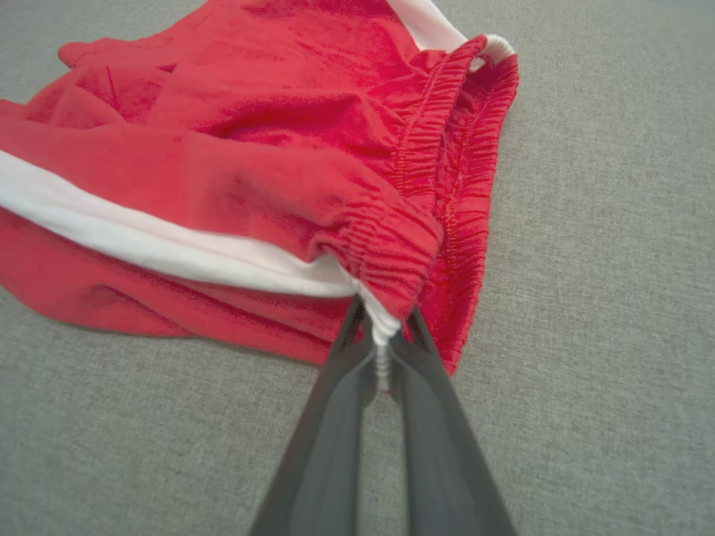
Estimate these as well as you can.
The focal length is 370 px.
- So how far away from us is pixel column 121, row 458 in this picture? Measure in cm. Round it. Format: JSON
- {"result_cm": 14}
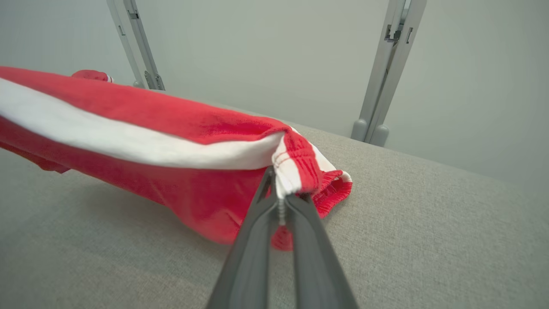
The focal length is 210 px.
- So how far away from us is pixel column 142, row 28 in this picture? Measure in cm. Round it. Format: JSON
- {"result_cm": 91}
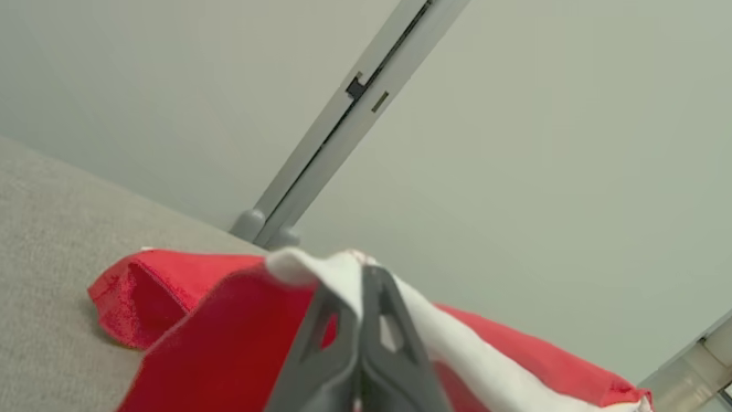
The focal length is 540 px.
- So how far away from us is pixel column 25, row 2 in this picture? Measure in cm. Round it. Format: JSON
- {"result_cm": 63}
